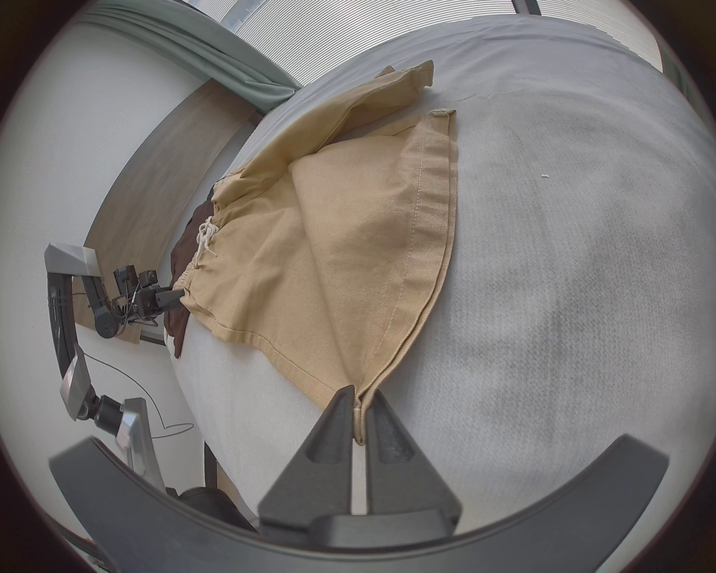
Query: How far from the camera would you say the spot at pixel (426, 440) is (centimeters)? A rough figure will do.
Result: 7 centimeters
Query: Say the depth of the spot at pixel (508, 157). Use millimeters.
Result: 87 millimeters
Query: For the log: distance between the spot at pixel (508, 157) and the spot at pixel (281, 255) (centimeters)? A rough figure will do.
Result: 19 centimeters
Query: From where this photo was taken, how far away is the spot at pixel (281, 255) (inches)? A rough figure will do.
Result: 7 inches
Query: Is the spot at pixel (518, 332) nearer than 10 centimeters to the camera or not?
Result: yep
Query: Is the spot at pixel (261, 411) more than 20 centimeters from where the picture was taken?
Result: nope
